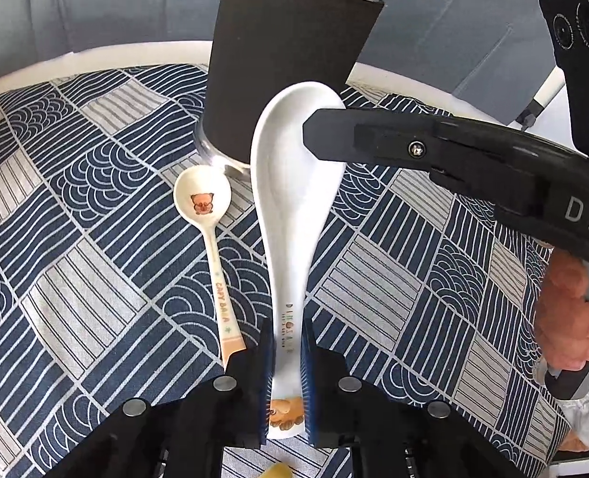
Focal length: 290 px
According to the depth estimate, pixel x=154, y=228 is 18.8 cm from the camera.
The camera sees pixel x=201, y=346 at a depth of 16.2 cm.
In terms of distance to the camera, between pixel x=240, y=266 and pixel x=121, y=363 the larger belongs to pixel x=240, y=266.
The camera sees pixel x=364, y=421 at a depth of 6.2 cm.
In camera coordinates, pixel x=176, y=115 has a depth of 24.9 cm.
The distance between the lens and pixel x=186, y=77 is 28.6 cm.
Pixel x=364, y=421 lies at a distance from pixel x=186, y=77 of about 35.5 cm.
